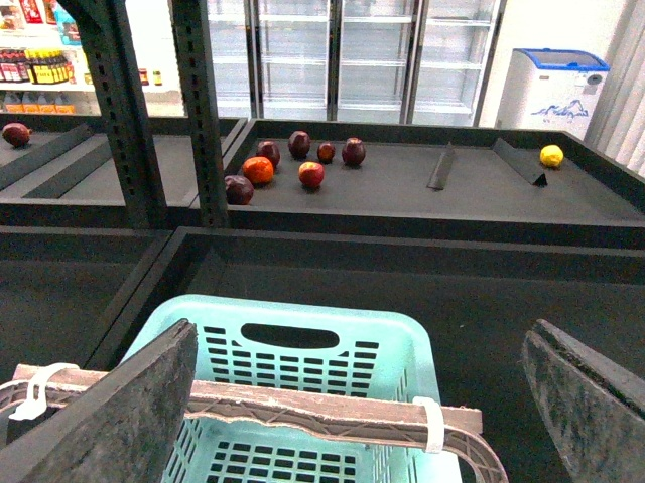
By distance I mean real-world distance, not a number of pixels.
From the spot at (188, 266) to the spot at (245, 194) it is 314 millimetres.
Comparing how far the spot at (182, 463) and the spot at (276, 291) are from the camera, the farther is the spot at (276, 291).
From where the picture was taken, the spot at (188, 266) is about 780 millimetres away.
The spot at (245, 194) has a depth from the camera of 1036 millimetres.
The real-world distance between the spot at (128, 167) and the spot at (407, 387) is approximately 645 millimetres.
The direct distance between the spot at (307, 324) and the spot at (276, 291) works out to 340 millimetres.
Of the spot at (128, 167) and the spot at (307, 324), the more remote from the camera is the spot at (128, 167).
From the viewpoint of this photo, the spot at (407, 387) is 386 millimetres away.
